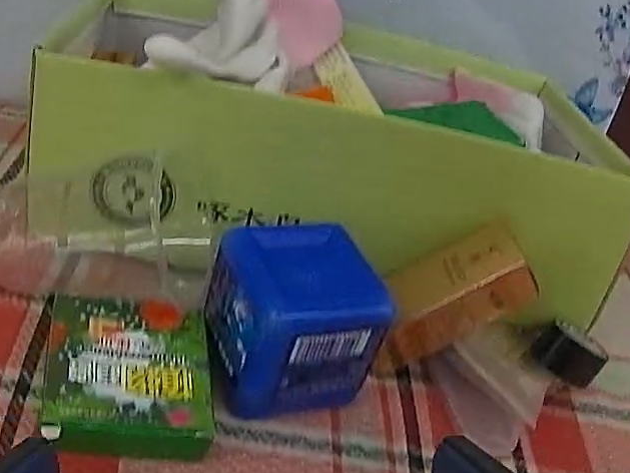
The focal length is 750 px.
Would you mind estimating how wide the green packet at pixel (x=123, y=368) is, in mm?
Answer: about 60 millimetres
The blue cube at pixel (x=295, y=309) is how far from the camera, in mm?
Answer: about 255 millimetres
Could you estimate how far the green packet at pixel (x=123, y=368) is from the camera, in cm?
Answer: about 26.4 centimetres
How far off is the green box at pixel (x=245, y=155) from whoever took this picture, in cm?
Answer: about 29.9 centimetres
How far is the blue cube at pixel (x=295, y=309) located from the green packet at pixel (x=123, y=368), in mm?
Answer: about 66 millimetres
